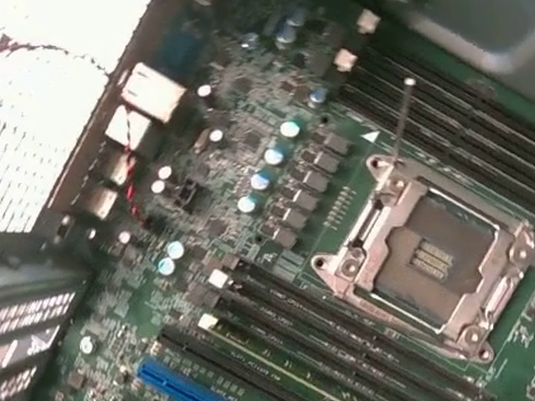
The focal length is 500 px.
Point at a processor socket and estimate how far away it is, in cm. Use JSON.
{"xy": [432, 262], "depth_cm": 24.6}
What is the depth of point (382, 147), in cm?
24.4
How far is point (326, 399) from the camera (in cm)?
25.2
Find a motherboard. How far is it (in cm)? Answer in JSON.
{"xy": [359, 240], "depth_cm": 24.4}
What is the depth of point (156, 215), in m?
0.246
